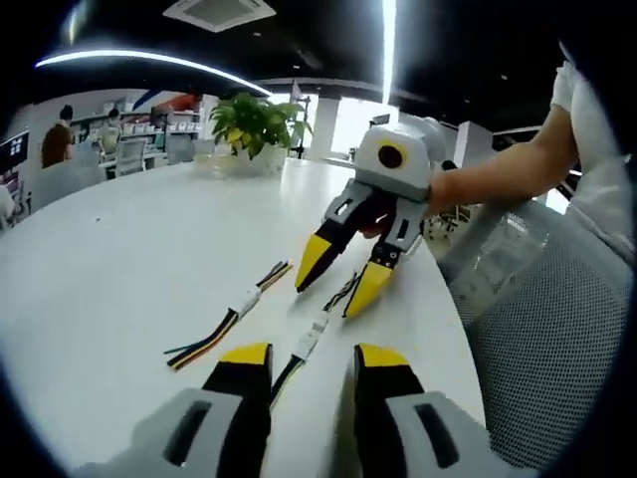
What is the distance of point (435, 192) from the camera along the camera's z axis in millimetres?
218

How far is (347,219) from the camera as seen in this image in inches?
7.47

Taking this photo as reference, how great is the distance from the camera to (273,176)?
0.719 meters

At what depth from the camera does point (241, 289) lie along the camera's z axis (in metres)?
0.181

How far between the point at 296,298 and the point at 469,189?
0.271 meters

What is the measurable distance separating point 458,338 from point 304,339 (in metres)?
0.148

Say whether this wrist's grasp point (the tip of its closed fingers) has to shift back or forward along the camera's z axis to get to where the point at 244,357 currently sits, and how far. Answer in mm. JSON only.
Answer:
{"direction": "back", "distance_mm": 34}

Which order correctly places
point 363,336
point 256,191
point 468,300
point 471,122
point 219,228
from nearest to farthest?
point 363,336
point 468,300
point 219,228
point 256,191
point 471,122

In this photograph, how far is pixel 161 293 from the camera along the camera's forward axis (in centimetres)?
15.1

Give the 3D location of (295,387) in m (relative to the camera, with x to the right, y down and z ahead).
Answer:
(-0.012, 0.085, 0.108)

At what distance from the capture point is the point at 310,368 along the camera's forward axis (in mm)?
122

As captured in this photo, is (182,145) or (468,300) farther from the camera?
(182,145)

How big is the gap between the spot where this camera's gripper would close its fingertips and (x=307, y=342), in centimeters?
2.6

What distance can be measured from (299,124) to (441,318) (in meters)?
0.758

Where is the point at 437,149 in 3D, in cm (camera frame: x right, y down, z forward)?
(11.8, -9.5, 16.2)

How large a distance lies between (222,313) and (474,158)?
567.8 centimetres

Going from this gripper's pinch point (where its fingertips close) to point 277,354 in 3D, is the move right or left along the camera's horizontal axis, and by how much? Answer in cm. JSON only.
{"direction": "left", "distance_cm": 2.3}

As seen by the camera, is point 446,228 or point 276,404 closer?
point 276,404

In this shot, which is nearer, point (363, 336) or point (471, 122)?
point (363, 336)

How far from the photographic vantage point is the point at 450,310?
194 millimetres

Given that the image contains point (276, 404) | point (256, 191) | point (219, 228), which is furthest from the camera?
point (256, 191)

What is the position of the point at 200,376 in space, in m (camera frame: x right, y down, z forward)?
(-0.071, 0.080, 0.098)

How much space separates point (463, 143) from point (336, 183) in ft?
16.885

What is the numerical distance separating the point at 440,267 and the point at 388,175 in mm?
198

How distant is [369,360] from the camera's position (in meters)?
0.098

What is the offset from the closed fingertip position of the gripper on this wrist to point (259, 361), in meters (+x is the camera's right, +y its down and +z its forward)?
(-0.024, 0.003, -0.037)

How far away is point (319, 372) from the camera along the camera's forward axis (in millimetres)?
120
